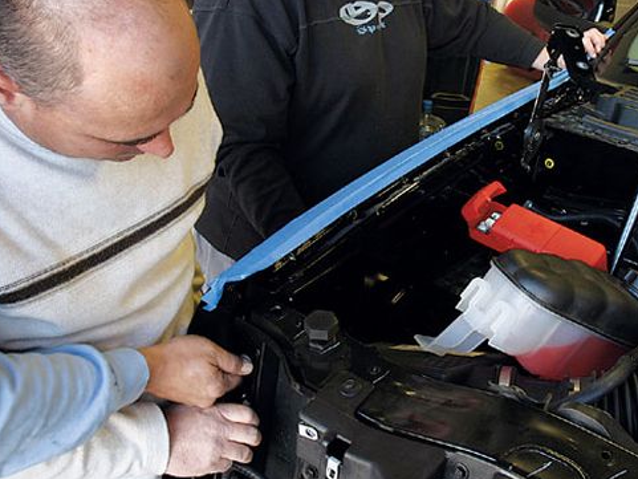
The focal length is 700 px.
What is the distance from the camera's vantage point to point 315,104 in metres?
1.83

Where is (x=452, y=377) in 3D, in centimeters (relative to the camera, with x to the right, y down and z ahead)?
(22, 22, 113)

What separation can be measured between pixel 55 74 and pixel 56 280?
0.81 ft

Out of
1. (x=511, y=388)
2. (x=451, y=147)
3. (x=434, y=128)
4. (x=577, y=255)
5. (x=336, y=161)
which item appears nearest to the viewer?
(x=511, y=388)

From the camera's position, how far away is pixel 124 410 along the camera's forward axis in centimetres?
91

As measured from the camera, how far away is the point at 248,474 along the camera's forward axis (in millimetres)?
1128

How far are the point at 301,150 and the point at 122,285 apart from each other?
1053 mm

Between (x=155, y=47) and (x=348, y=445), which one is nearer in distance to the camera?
(x=155, y=47)

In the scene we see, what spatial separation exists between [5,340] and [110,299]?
4.9 inches

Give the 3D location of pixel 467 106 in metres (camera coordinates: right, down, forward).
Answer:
(1.02, -0.91, 4.74)

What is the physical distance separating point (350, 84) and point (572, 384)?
3.45ft

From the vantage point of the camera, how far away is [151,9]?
28.6 inches

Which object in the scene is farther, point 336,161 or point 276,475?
point 336,161

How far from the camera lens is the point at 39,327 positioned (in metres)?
0.84

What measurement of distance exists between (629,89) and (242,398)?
125cm

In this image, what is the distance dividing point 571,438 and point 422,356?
1.17 ft

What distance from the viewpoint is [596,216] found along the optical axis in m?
1.59

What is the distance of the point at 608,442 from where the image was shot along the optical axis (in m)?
0.86

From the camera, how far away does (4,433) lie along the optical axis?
720 mm

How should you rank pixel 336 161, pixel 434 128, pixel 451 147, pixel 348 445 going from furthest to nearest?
pixel 434 128 → pixel 336 161 → pixel 451 147 → pixel 348 445

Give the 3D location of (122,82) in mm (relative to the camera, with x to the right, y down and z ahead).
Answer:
(-202, -161, 734)

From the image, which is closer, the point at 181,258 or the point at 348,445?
the point at 348,445

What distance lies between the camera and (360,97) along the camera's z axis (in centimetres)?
187
